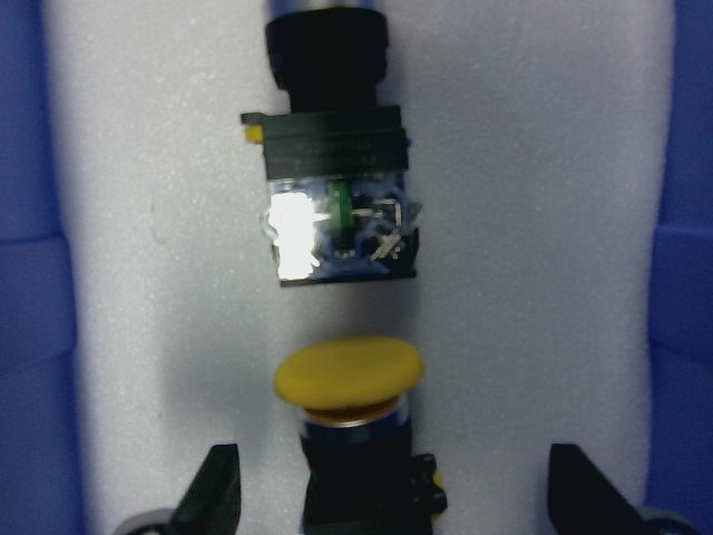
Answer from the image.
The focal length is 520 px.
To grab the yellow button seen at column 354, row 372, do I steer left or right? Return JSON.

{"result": "left"}

